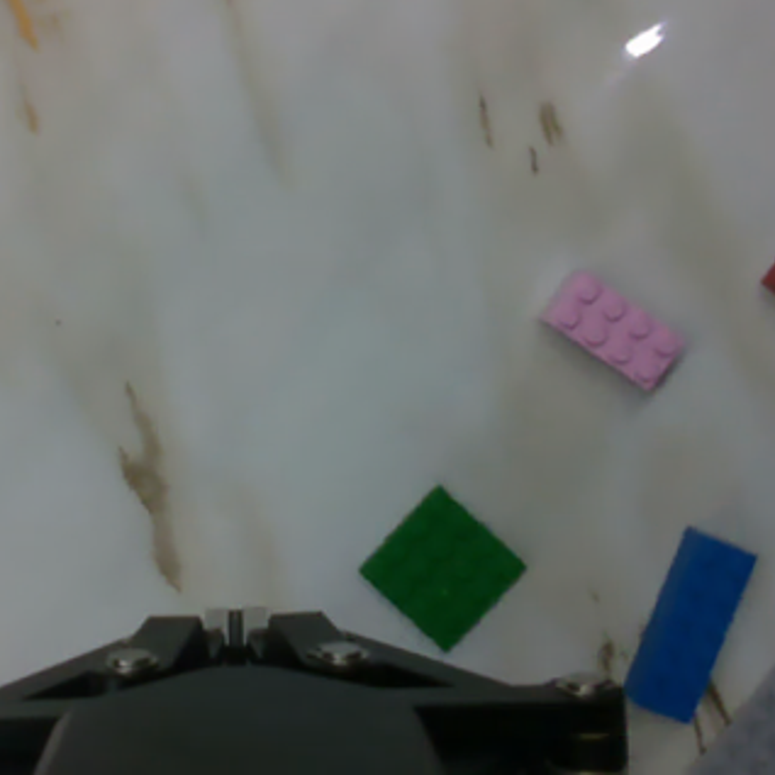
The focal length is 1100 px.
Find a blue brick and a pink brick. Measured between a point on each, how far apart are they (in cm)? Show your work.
Blue brick: pixel (712, 566), depth ≈ 29.0 cm
Pink brick: pixel (593, 313), depth ≈ 28.7 cm
Offset across the image ≈ 7.4 cm
Depth offset = 29.0 - 28.7 = 0.3 cm
Distance = √(offset across the image² + depth offset²) = √(7.4² + 0.3²) = 7.4 cm
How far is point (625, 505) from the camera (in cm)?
29.8
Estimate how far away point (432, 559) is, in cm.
29.7
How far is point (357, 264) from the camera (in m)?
0.30
